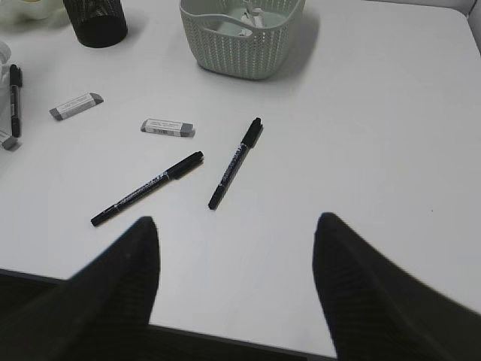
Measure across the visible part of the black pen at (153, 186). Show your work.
Actual size ~ 13.6 cm
Edge pixels: (92, 224), (202, 156)
Size in pixels = sqrt((202 - 92)**2 + (224 - 156)**2) = 129 px
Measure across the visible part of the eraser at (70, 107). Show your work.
Actual size ~ 6.1 cm
Edge pixels: (53, 116), (99, 95)
Size in pixels = sqrt((99 - 53)**2 + (116 - 95)**2) = 51 px
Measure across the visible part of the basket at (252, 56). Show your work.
Actual size ~ 13.9 cm
Edge pixels: (187, 39), (292, 39)
Size in pixels = 292 - 187 = 105 px
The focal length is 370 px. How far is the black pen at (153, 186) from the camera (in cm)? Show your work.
Distance from the camera = focal length * actual size / size in pixels = 370 * 13.6 / 129 = 39.0 cm
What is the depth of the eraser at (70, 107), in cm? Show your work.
Distance from the camera = focal length * actual size / size in pixels = 370 * 6.1 / 51 = 44.3 cm
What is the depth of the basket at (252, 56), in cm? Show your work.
Distance from the camera = focal length * actual size / size in pixels = 370 * 13.9 / 105 = 49.0 cm
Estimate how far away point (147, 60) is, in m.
0.544
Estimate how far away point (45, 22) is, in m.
0.600
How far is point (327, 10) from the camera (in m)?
0.622
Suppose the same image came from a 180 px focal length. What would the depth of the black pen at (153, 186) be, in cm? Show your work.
Distance from the camera = focal length * actual size / size in pixels = 180 * 13.6 / 129 = 19.0 cm
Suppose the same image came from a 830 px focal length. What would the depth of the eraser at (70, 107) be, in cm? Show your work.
Distance from the camera = focal length * actual size / size in pixels = 830 * 6.1 / 51 = 99.3 cm
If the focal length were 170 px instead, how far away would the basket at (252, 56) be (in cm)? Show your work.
Distance from the camera = focal length * actual size / size in pixels = 170 * 13.9 / 105 = 22.5 cm
